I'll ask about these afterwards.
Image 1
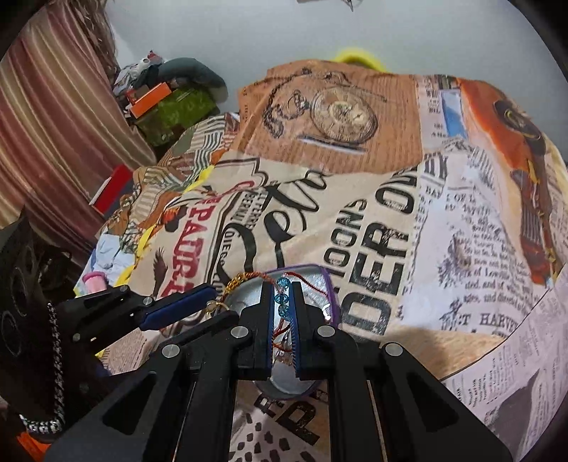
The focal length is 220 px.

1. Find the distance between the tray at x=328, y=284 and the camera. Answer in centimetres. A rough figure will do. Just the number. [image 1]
15
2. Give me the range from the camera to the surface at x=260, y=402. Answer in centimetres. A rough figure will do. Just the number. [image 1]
14
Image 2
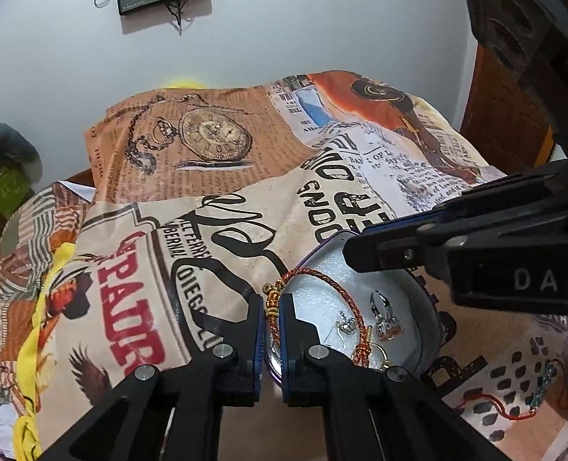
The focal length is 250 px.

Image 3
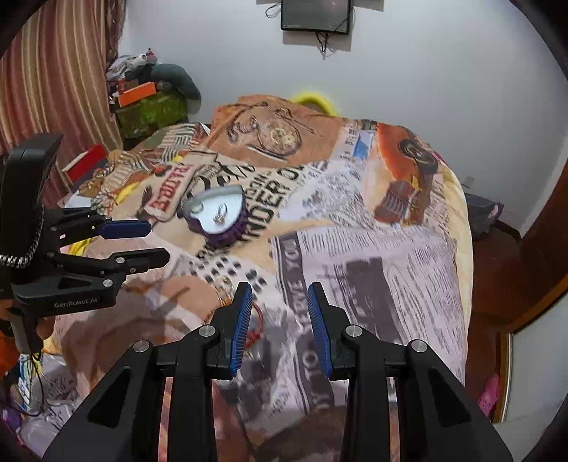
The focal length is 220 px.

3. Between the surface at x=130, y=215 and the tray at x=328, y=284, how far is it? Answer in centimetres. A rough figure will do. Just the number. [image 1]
79
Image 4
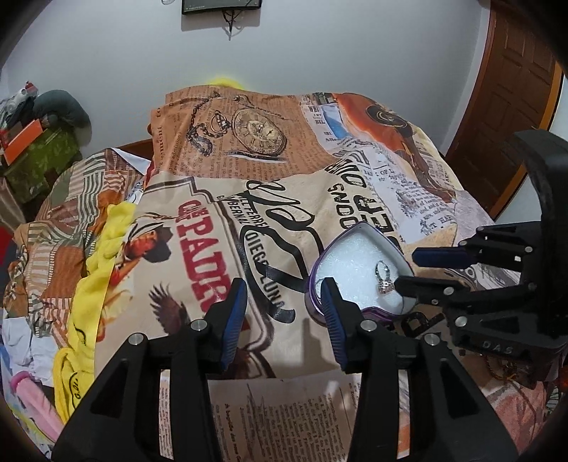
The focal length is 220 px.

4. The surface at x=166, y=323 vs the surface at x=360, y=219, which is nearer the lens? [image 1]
surface at x=166, y=323
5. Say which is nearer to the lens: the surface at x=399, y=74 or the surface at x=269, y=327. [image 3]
surface at x=269, y=327
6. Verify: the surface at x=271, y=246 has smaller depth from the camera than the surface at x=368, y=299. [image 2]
no
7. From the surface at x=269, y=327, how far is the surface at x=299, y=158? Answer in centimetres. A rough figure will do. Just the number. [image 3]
49
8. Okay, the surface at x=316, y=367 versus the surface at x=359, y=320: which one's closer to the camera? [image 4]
surface at x=359, y=320
